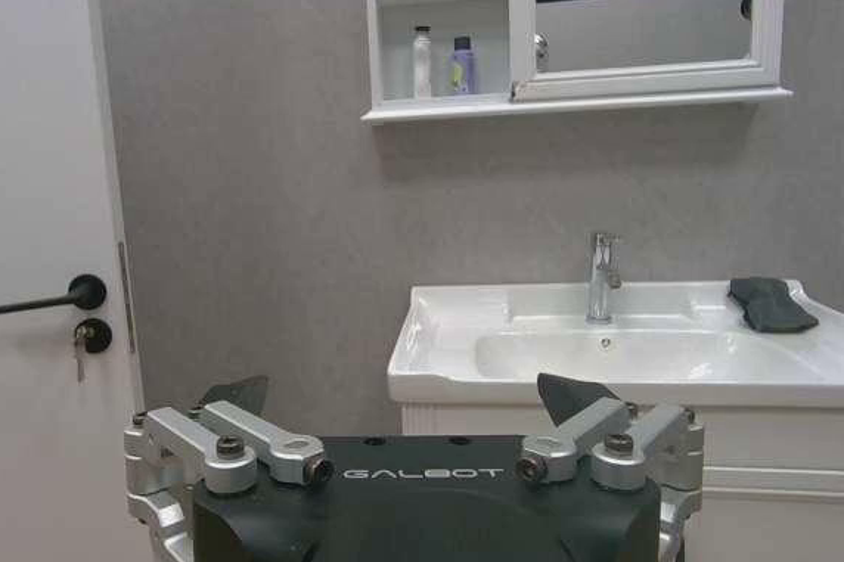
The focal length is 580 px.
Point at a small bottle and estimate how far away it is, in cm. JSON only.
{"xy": [462, 59], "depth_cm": 114.4}
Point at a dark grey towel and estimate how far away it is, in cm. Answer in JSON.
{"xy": [773, 311], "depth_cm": 106.2}
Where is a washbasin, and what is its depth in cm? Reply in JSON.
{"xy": [475, 344], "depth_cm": 109.7}
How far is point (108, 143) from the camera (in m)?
0.746
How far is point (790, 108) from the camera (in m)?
1.123
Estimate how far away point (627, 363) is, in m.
1.122
